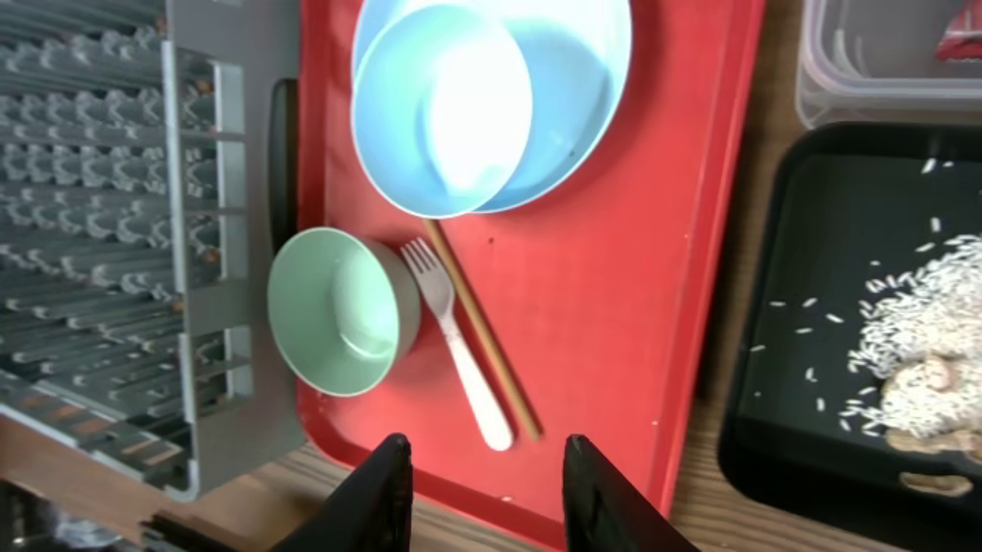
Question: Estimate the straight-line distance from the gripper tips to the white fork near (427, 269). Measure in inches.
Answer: 10.4 in

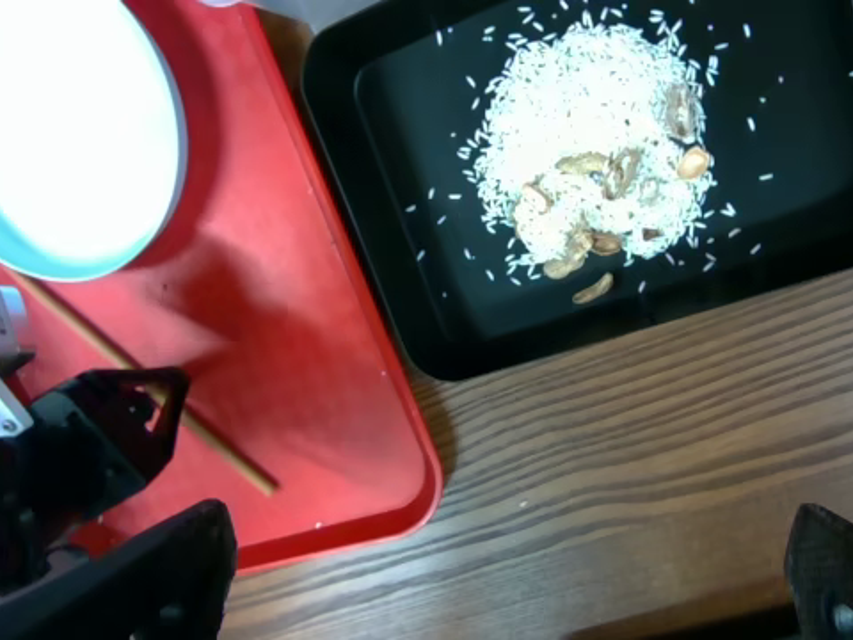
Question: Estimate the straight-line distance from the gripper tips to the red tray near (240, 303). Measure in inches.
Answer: 12.5 in

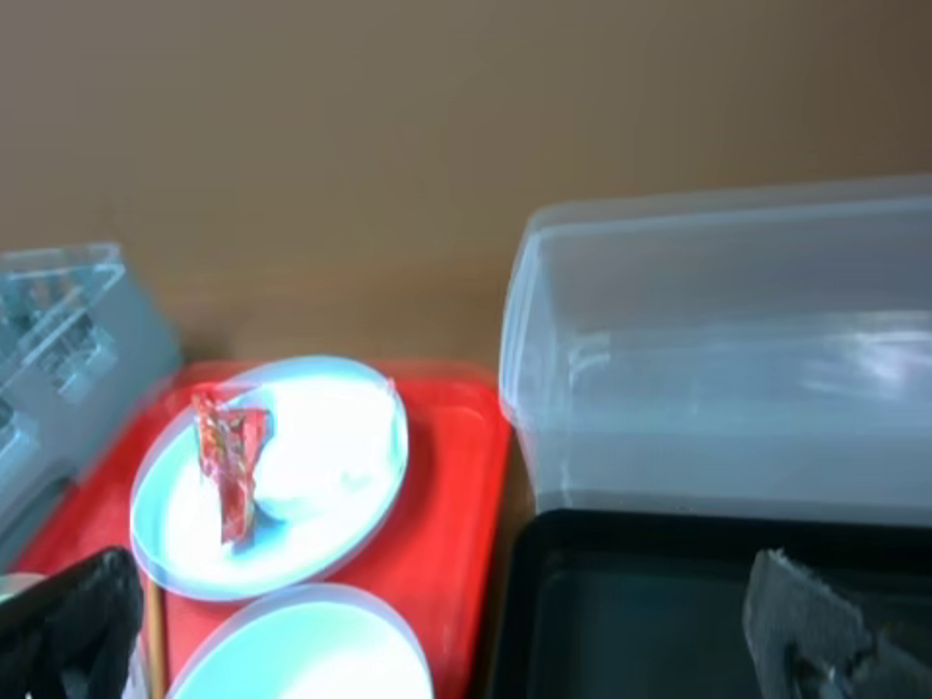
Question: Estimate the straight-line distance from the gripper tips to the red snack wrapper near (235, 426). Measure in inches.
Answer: 15.2 in

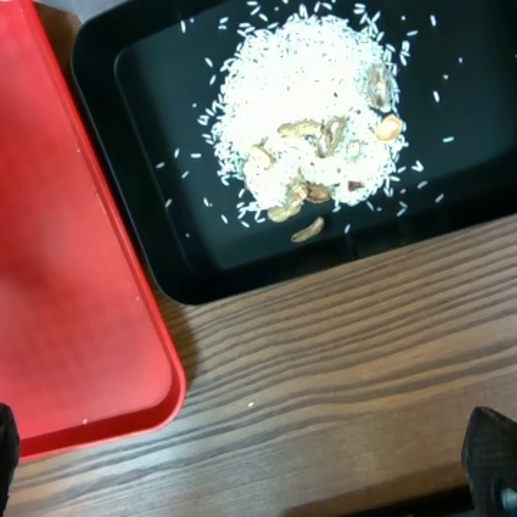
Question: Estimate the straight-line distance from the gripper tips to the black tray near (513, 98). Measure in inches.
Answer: 11.0 in

